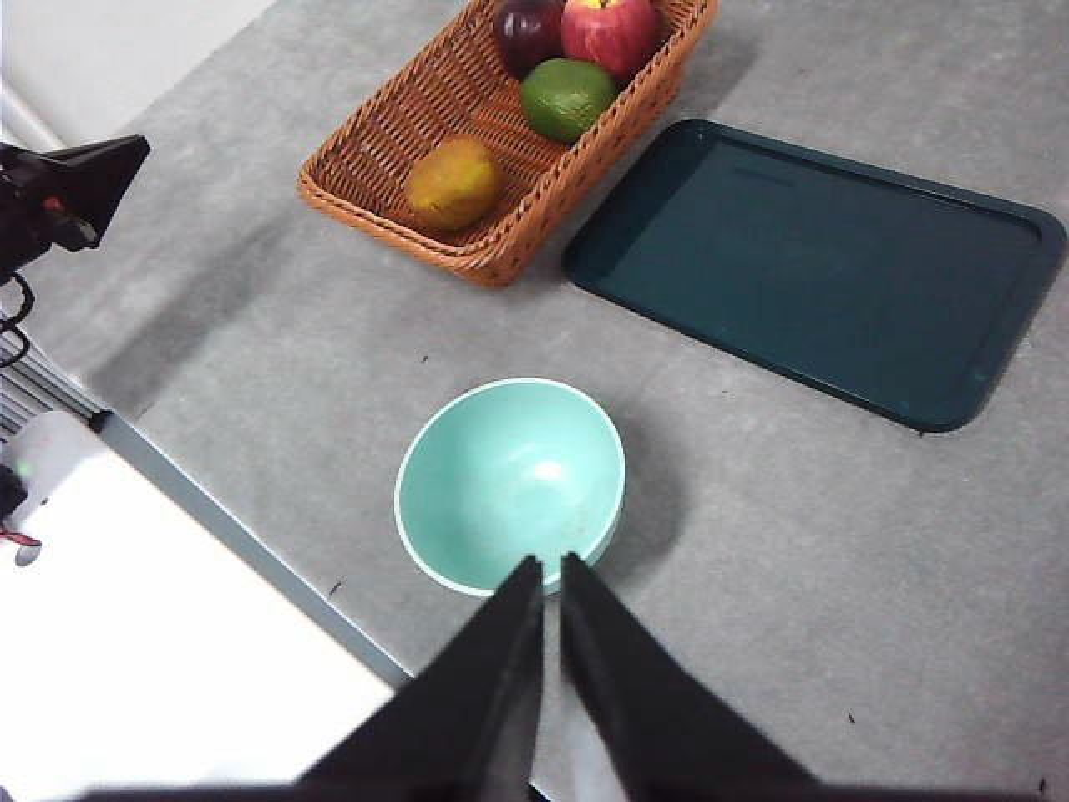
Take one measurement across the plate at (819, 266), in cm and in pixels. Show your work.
Actual span ≈ 27.0 cm
Edge pixels: (625, 174), (1020, 337)
Span in pixels = √((1020 - 625)² + (337 - 174)²) = 427 px
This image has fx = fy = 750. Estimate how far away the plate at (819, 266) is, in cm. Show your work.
Depth = focal length · actual span / span in pixels = 750 · 27.0 / 427 = 47.4 cm
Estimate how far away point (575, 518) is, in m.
0.40
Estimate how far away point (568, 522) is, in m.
0.41
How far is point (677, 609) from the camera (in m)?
0.38
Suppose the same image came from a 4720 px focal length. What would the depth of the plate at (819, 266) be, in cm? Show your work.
Depth = focal length · actual span / span in pixels = 4720 · 27.0 / 427 = 298.5 cm
